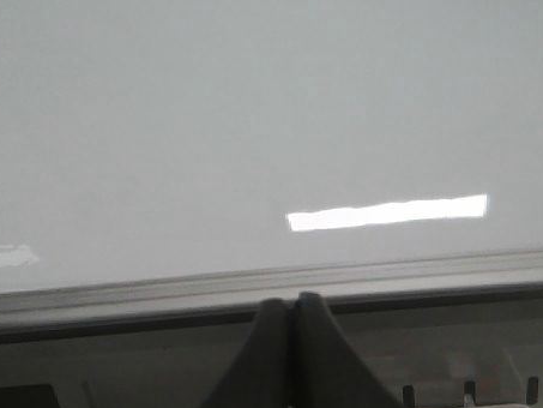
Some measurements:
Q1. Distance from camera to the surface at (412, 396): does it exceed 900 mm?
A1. no

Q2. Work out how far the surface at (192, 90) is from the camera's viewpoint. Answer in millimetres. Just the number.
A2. 326

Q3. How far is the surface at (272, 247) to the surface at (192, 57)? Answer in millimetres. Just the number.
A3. 115

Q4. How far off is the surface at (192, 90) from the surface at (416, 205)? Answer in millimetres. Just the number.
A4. 138

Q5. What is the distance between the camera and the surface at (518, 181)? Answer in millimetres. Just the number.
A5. 302

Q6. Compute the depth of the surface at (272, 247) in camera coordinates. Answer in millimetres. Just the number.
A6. 317

